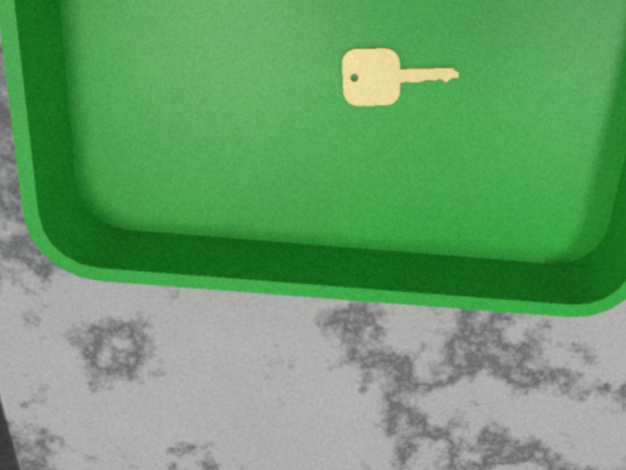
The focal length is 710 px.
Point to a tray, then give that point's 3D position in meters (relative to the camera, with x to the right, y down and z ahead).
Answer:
(324, 193), at (0.006, -0.021, 0.364)

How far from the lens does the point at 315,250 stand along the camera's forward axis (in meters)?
0.371

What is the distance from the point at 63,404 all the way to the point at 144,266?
0.464ft

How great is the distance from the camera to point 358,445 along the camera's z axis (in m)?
0.435

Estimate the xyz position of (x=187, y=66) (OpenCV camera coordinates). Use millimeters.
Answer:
(-59, -80, 343)

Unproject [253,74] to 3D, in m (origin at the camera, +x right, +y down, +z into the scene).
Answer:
(-0.028, -0.076, 0.342)

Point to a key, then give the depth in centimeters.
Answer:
(382, 75), 33.3 centimeters

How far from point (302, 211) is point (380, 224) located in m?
0.041

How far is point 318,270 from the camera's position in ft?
1.151

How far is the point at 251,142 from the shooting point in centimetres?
35.6

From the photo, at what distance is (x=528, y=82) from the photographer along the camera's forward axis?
33.1cm

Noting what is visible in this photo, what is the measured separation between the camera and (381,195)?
1.188 feet

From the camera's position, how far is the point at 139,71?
346 millimetres

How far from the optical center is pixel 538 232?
1.191 ft

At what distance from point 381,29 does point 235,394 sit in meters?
0.226

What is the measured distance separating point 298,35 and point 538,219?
0.152 meters
